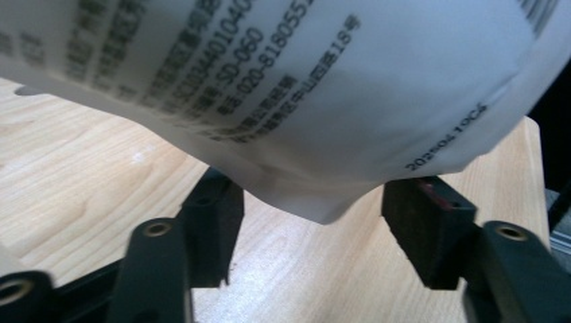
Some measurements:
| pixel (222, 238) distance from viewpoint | 0.076 m |
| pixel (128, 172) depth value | 0.226 m |
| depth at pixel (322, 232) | 0.180 m |
